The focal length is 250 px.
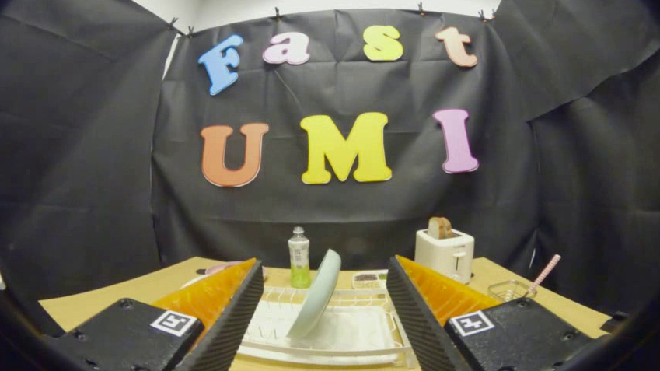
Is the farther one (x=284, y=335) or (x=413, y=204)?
(x=413, y=204)

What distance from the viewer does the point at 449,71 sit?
89.6 cm

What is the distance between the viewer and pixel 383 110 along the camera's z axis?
0.925m

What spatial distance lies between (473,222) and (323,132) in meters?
0.729

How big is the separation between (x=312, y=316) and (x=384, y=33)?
1.238 metres

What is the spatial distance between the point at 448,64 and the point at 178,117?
4.066 ft

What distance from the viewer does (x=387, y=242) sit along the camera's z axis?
0.897m

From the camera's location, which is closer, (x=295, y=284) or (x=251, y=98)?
(x=295, y=284)

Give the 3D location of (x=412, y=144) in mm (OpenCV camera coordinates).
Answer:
(315, -176, 909)

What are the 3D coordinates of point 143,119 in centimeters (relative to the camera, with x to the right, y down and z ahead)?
(-82.6, -30.9, 83.7)

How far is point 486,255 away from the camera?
0.848 meters

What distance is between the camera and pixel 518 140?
824 mm

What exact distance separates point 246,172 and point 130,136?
55.4 centimetres

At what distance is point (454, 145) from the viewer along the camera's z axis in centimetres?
89.0

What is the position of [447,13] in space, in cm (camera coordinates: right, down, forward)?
(63.7, -102.5, 90.3)

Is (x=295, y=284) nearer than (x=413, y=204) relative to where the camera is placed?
Yes

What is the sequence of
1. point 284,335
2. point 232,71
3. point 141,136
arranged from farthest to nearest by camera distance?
point 232,71 > point 141,136 > point 284,335

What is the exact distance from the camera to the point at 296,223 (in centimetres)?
92.1

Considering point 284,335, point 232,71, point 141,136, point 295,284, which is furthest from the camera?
point 232,71

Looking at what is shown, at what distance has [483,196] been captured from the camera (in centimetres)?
86.8

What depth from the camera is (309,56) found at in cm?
95.6

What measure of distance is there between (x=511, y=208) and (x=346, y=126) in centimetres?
79.5

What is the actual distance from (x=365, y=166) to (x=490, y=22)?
115.7 cm
